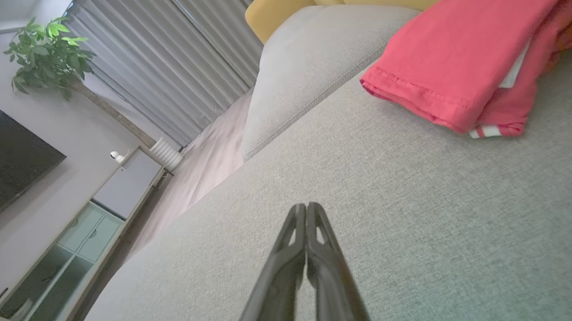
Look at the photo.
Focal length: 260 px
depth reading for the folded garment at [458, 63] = 0.18 m
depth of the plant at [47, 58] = 2.77 m
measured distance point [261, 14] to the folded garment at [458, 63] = 2.77 m
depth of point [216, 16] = 3.38 m
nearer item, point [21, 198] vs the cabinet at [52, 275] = The cabinet at [52, 275]
